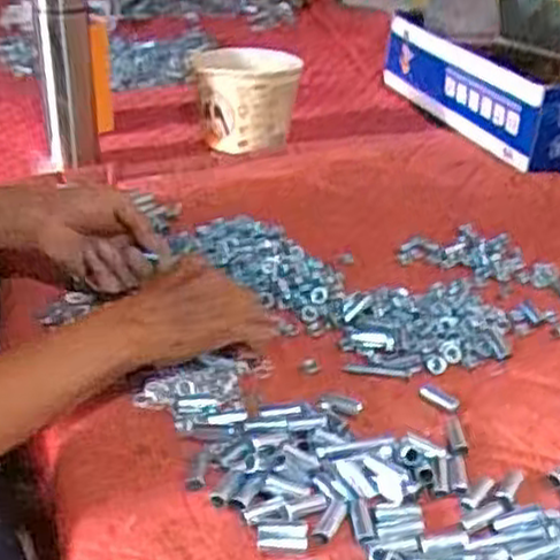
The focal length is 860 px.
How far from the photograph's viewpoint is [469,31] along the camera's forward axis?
3.877 feet

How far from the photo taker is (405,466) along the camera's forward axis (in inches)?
24.25

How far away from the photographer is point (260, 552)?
0.553 meters

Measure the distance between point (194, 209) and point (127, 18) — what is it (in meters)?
0.955

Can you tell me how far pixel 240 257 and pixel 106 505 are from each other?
363 mm

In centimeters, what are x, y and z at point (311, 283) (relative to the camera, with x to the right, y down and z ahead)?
(3.1, 0.4, 84.9)

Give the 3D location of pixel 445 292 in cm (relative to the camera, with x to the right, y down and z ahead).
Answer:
(16.4, 1.3, 85.3)

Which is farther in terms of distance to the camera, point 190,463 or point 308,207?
point 308,207

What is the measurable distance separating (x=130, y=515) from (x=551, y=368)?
0.395 meters

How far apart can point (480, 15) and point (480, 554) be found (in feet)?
2.742

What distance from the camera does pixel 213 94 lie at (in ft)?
3.716

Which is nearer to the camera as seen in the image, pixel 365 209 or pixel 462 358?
pixel 462 358

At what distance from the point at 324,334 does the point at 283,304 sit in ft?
0.207

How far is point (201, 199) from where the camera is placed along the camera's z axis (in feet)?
3.483

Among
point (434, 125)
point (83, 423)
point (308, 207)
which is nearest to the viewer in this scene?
point (83, 423)

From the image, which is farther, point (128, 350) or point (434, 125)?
point (434, 125)

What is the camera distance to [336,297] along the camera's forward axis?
0.836m

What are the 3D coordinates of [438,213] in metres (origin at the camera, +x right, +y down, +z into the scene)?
(0.190, -0.078, 1.044)

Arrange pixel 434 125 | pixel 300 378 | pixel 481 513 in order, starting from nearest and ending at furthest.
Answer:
pixel 481 513 < pixel 300 378 < pixel 434 125

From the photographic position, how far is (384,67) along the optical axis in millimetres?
1441

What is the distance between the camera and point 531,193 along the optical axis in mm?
1102

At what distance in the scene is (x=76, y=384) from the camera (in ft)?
1.993

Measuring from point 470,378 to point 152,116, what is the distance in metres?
0.758
